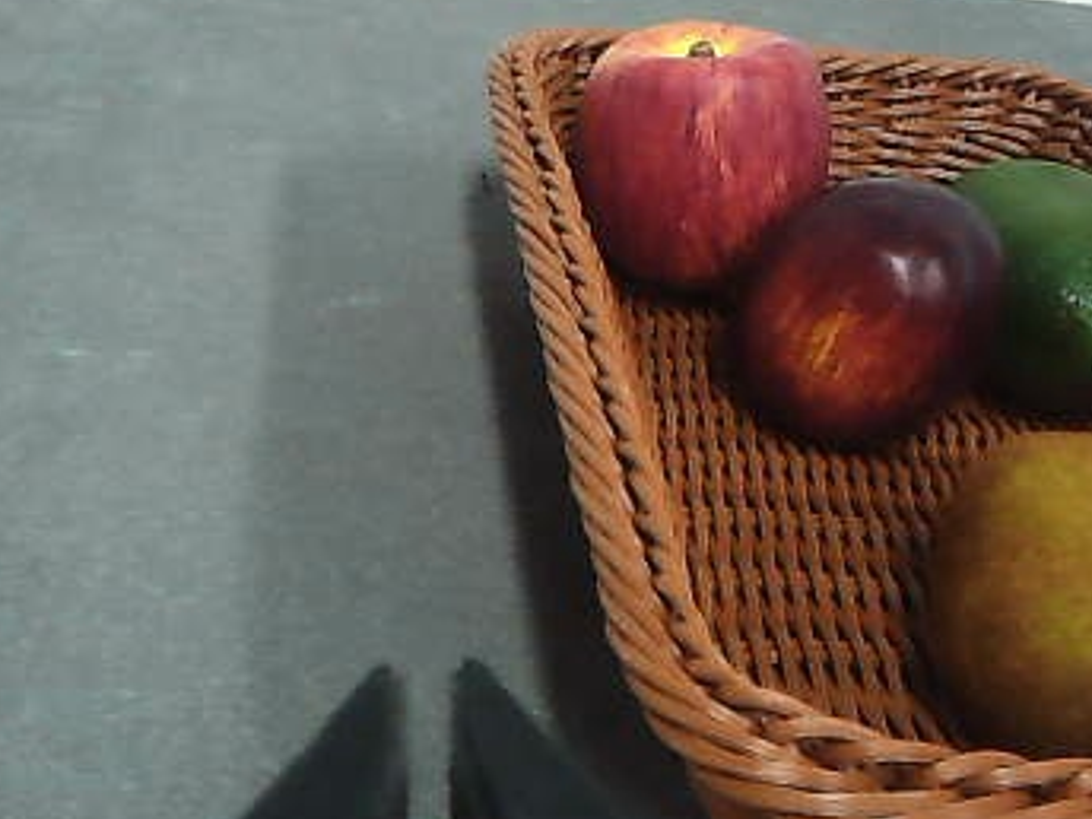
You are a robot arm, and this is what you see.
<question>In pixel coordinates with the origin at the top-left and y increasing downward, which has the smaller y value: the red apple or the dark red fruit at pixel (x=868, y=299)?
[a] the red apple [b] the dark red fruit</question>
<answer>a</answer>
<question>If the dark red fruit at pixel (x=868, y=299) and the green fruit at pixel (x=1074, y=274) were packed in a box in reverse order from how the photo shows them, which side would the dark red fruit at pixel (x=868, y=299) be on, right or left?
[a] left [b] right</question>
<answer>b</answer>
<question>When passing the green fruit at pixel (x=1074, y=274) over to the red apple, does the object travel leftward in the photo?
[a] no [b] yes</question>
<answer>b</answer>
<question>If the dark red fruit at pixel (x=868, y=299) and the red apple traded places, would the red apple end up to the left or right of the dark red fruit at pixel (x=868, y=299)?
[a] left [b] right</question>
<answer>b</answer>
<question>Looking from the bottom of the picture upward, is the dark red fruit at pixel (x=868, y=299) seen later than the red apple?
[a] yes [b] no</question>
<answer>b</answer>
